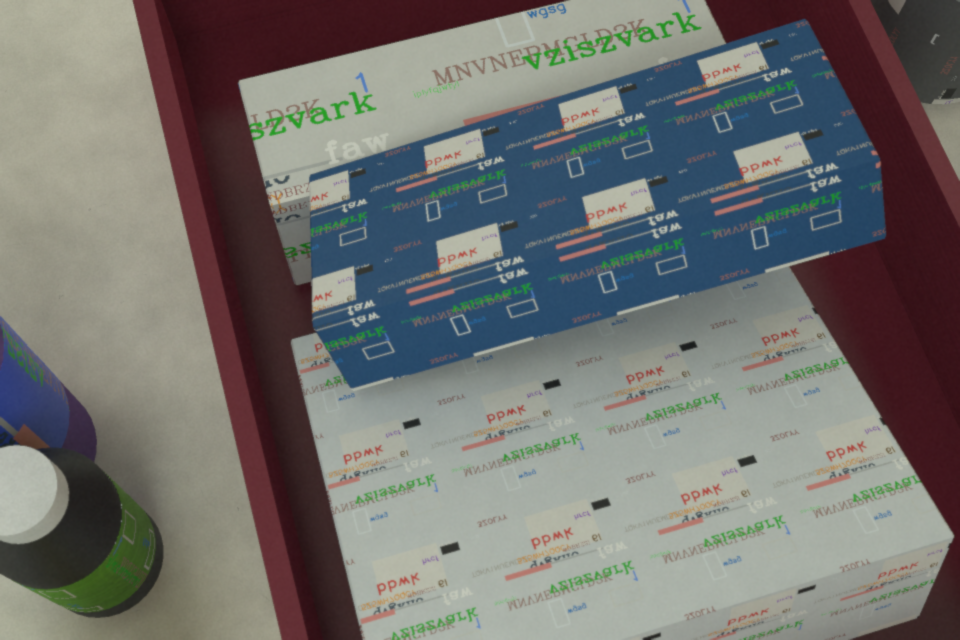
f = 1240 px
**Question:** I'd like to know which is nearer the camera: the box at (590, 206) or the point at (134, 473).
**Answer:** The box at (590, 206) is nearer.

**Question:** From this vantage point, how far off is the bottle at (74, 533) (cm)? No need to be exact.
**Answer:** Approximately 42 cm.

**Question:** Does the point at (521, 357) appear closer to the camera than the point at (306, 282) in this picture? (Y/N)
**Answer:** Y

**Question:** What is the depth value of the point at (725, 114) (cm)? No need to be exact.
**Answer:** About 44 cm.

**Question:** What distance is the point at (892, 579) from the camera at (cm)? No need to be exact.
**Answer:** The depth is 42 cm.

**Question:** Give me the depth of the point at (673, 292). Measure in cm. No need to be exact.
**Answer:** 44 cm or so.

